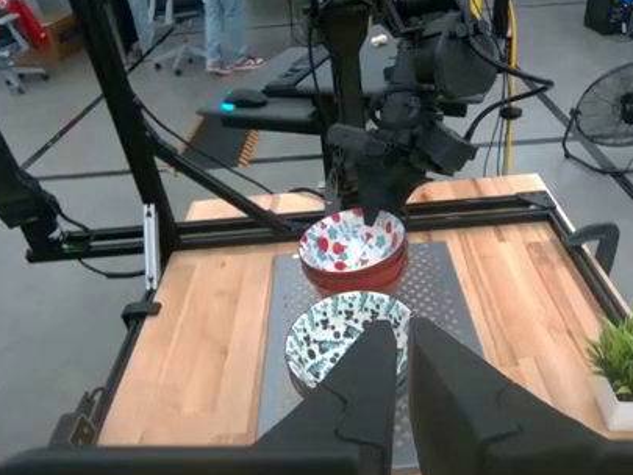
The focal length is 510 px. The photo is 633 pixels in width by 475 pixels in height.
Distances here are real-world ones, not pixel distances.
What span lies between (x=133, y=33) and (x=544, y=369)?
5053mm

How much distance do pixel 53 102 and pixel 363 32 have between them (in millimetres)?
4323

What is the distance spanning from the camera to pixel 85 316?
2.170 m

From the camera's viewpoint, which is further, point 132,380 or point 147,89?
point 147,89

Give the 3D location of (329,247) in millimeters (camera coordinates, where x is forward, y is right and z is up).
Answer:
(601, 16, -12)

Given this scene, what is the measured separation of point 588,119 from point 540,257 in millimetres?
2155

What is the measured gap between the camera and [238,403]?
684 millimetres

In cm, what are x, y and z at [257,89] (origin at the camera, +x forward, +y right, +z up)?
(144.7, -16.2, 41.2)

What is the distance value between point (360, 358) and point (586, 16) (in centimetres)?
583.4

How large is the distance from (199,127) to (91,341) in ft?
6.421

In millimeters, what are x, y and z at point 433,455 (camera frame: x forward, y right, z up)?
(79, 19, -35)

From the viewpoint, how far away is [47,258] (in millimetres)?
1023

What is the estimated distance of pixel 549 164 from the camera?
2787 millimetres

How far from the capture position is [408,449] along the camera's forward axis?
1.780 ft

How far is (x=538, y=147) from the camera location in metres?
2.974

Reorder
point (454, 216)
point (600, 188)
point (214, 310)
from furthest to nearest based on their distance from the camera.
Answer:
point (600, 188) > point (454, 216) > point (214, 310)

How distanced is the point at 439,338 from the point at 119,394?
72.7 cm

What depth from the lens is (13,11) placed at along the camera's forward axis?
4588mm

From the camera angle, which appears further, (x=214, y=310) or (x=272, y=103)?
(x=272, y=103)

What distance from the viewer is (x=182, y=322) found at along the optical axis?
830 mm

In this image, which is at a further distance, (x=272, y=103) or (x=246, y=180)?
(x=246, y=180)

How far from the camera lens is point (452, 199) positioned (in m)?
1.010

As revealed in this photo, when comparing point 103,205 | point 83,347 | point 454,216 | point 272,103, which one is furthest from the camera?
point 103,205
